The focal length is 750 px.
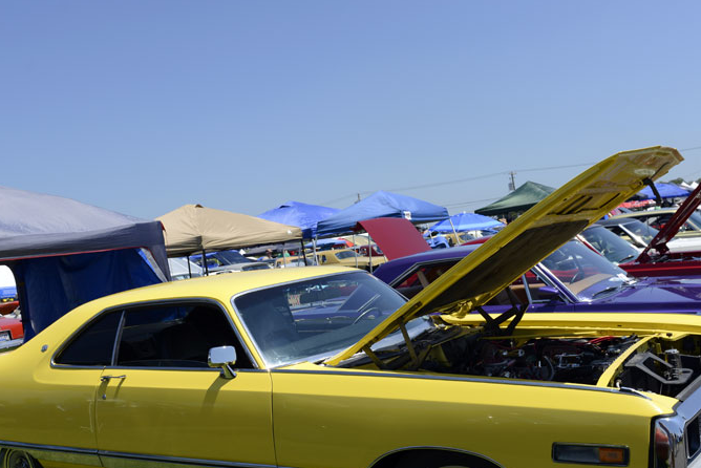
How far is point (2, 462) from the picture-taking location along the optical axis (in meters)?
4.79

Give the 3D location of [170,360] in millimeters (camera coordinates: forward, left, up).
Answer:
(4083, 989, -696)

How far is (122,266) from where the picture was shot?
9.92m

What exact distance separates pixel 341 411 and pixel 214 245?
1102cm

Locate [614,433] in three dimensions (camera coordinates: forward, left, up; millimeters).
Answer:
(2762, -967, -734)

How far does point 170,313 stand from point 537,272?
316 centimetres

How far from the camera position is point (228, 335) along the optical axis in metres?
3.97

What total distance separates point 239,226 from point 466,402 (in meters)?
12.0

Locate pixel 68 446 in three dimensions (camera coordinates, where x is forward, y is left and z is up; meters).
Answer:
(4.19, 1.60, -1.21)

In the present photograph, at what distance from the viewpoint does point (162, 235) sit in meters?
8.99

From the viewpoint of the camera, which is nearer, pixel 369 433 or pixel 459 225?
pixel 369 433

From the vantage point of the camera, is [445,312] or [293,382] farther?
[445,312]

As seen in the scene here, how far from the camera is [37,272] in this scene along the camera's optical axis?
10.2m

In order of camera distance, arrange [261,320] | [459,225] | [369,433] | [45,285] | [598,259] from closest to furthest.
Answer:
1. [369,433]
2. [261,320]
3. [598,259]
4. [45,285]
5. [459,225]

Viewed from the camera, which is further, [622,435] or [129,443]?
[129,443]

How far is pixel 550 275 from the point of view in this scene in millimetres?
6125

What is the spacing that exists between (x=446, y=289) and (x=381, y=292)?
1112mm

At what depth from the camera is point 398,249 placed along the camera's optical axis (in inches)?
328

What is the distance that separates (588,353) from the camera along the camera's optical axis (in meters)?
4.17

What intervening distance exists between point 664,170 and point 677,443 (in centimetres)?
154

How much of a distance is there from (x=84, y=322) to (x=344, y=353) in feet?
5.55

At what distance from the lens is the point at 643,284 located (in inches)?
259

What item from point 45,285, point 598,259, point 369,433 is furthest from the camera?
point 45,285
